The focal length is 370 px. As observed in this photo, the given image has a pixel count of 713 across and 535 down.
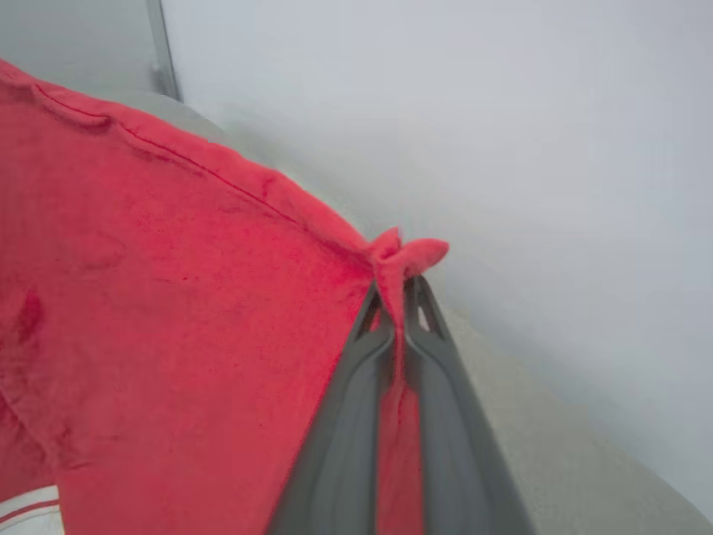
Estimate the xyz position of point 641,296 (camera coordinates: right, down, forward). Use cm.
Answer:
(37.1, 3.9, 43.4)

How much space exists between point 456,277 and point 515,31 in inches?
15.06

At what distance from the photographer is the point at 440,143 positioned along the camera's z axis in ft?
1.744

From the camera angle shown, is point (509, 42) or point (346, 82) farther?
point (346, 82)

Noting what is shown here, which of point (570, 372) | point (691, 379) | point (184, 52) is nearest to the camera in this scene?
point (691, 379)

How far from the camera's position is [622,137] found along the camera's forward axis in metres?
0.366

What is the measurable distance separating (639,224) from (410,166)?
1.106 feet

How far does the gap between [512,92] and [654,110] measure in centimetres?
15.5

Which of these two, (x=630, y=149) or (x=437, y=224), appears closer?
(x=630, y=149)

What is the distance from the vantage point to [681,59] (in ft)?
0.994

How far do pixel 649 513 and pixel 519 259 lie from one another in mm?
336

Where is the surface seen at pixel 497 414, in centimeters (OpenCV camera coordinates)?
(14.4, 15.0, 35.8)

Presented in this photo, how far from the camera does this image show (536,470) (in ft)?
1.076

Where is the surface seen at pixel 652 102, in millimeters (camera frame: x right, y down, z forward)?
(302, -170, 334)

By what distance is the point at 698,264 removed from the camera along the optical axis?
0.372m

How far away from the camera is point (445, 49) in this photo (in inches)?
17.97

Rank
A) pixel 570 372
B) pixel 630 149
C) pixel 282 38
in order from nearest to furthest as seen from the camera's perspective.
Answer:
1. pixel 630 149
2. pixel 570 372
3. pixel 282 38

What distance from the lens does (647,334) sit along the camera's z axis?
0.452 meters

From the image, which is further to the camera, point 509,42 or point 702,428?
point 702,428

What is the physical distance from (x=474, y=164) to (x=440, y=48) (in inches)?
6.21

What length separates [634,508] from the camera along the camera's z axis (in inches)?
12.64

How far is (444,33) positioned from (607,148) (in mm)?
247

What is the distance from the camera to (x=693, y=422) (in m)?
0.464
